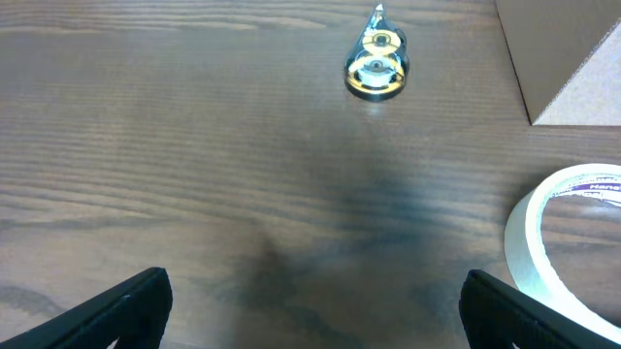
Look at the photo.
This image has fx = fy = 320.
From the viewpoint of this photo, the spot at pixel <502, 21> is twenty-five centimetres away.
From where the picture was taken, the spot at pixel <214, 69> is about twenty-six centimetres away.
A string stretched from the spot at pixel <502, 21> to the spot at pixel <119, 269> would measure thirty-three centimetres.
The spot at pixel <597, 285> is at a depth of sixteen centimetres.
The spot at pixel <119, 269> has a depth from the camera of eighteen centimetres.
Seen from the camera, of the spot at pixel <577, 326> and the spot at pixel <173, 100> the further one is the spot at pixel <173, 100>.
